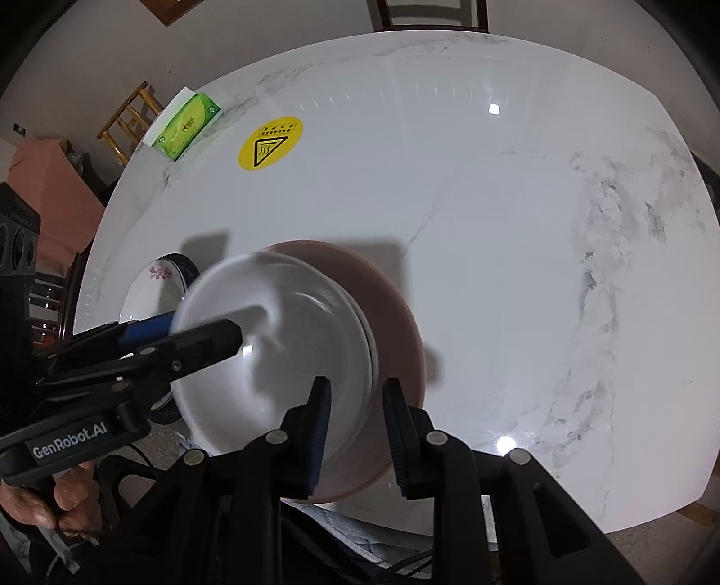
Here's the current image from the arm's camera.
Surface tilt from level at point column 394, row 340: 1°
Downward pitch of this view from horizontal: 69°
